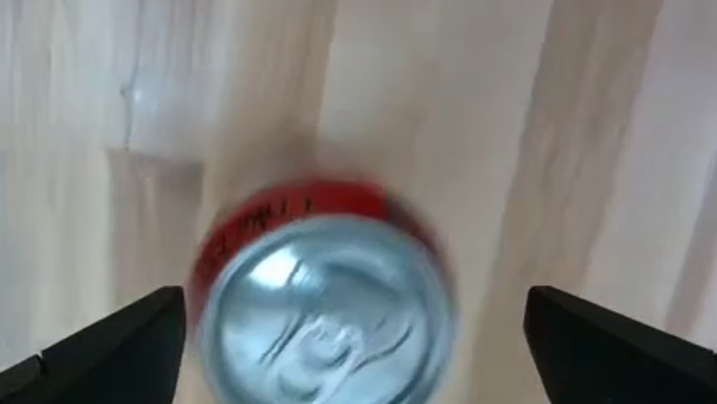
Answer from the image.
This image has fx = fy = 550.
> Estimate the real-world distance between the spot at x=308, y=93 and the spot at x=56, y=48. I need it in mm. Roughly is fine. Number only.
100
> Would the spot at x=178, y=272 be more than 100 millimeters from the camera in this shot? Yes or no?
yes
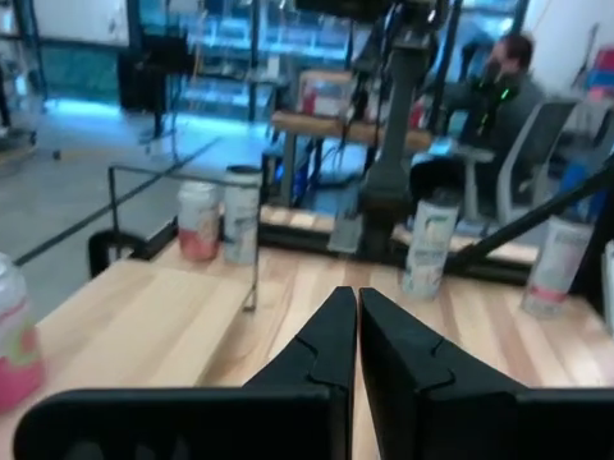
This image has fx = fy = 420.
> Estimate the real-world distance between the spot at x=532, y=337 and the spot at x=531, y=141. I need it in mm. Roughly is fine. Number only.
1814
> Would the spot at x=357, y=281 be more than 1000 millimeters from the camera in this shot? Yes or no?
no
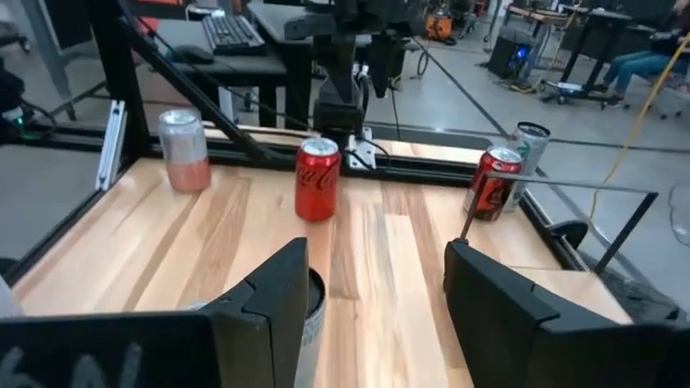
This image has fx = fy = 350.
> Estimate the real-world distance between the spot at x=143, y=199 and the spot at x=466, y=113. I need it in mm. Roughly is fine. Number only.
3336
> Would the spot at x=343, y=240 be more than 1100 millimeters from the camera in this shot? Yes or no?
no
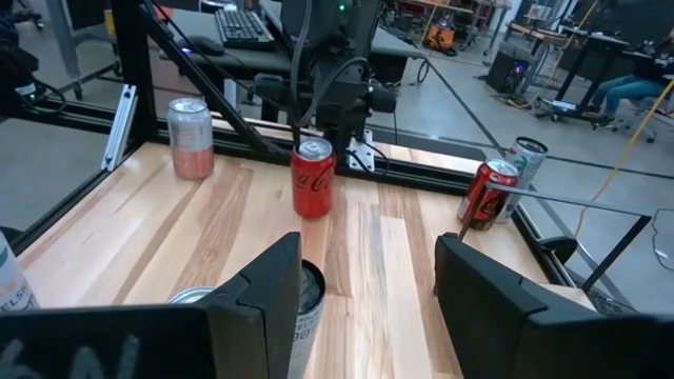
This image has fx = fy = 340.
> Estimate the real-world distance between the spot at x=569, y=213 and the spot at x=606, y=244. I need it in mm. Roughly is fine. Number only.
328
> Would the spot at x=632, y=291 be more than 1000 millimeters from the camera in this shot? Yes or no?
yes
